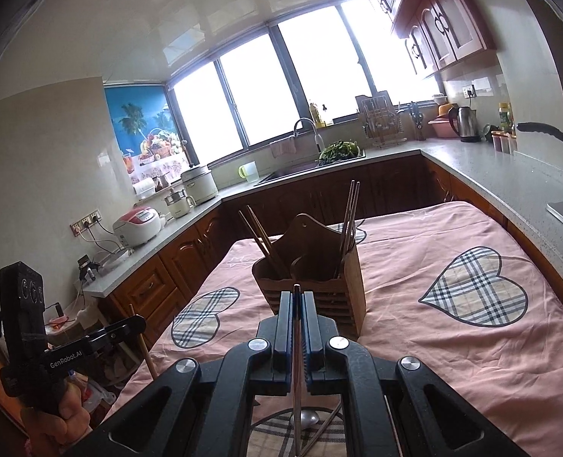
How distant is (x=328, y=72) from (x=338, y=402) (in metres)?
2.245

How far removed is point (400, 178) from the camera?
4.126 ft

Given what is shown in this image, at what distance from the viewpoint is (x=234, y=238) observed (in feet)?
5.928

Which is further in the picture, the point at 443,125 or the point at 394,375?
the point at 443,125

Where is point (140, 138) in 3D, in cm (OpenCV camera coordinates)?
(-135.0, -86.2, 181.4)

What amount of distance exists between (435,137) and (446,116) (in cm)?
20.6

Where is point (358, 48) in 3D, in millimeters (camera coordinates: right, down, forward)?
(649, -1602, 1533)

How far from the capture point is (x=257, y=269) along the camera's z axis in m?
0.358

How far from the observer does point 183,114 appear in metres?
2.312

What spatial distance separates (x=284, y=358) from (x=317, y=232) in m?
0.277

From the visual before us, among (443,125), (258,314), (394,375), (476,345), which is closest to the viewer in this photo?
(394,375)

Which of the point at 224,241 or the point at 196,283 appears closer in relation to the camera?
the point at 196,283

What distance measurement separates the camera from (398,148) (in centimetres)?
132.2

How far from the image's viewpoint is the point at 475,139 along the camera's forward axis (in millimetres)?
960

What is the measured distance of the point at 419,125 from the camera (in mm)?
1368

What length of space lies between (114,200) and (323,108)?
180.9 centimetres

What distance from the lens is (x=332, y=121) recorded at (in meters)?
1.809
